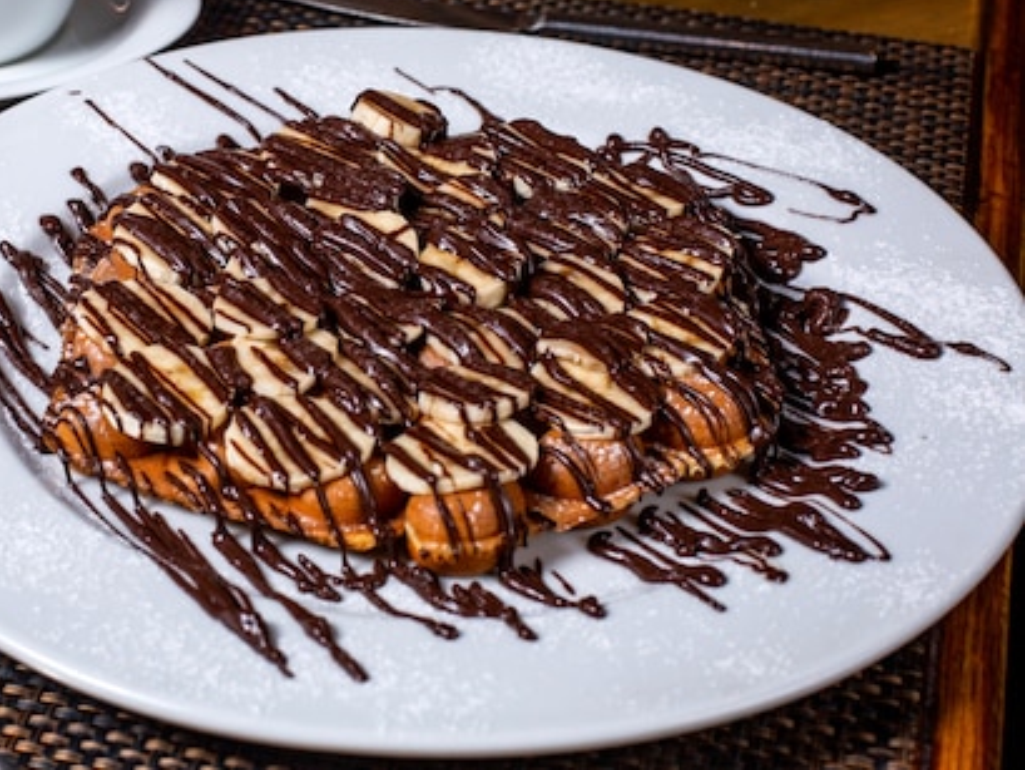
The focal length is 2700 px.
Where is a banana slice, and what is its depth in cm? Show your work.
Pixel: (459, 457)
Opposite edges: (389, 462), (537, 450)
Apparent size = sqrt((537 - 389)^2 + (462 - 450)^2) = 148 px
Real size ≈ 3.6 cm
Depth = focal length * real size / apparent size = 2700 * 3.6 / 148 = 65.7 cm
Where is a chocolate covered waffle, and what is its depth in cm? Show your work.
Pixel: (409, 337)
Opposite edges: (63, 332), (765, 342)
Apparent size = sqrt((765 - 63)^2 + (342 - 332)^2) = 702 px
Real size ≈ 17.7 cm
Depth = focal length * real size / apparent size = 2700 * 17.7 / 702 = 68.1 cm
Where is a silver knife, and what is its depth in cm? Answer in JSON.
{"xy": [565, 28], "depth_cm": 86.8}
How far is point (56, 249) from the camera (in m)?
0.742
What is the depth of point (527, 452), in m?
0.654
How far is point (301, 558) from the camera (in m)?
0.648
